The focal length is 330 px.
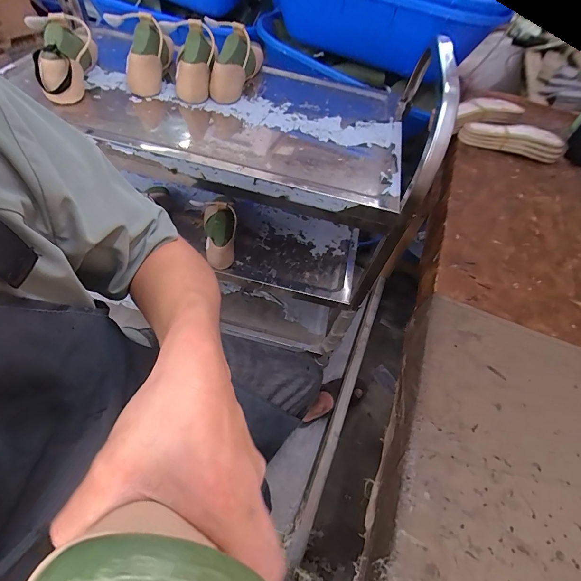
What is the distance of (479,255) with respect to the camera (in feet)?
1.815

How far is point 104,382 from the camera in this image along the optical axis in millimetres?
283

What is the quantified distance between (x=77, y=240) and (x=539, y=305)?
600mm

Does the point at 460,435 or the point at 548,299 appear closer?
the point at 460,435

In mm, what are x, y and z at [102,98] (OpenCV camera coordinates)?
(-375, -383, 647)

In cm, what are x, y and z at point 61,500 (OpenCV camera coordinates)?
(-18.3, 16.7, 25.7)

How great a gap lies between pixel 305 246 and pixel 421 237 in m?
0.889

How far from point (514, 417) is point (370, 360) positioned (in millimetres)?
782

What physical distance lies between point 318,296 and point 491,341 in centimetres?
37.6

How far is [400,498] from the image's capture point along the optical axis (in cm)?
33.5

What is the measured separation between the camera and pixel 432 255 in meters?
0.571

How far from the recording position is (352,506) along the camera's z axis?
910 mm

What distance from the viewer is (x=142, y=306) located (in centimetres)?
31.0

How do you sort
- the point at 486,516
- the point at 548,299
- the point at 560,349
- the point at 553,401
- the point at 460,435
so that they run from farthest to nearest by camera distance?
the point at 548,299 → the point at 560,349 → the point at 553,401 → the point at 460,435 → the point at 486,516

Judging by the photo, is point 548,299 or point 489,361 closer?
point 489,361

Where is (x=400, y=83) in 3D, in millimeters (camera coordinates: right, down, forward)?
(270, -507, 814)

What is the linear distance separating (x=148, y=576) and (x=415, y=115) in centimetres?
95.7

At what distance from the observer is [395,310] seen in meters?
1.301

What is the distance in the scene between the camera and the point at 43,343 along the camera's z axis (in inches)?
8.67

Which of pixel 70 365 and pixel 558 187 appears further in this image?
pixel 558 187

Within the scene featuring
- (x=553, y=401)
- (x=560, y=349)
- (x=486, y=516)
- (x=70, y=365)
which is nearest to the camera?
(x=70, y=365)

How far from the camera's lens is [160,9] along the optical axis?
0.962m

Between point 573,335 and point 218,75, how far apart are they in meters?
0.754
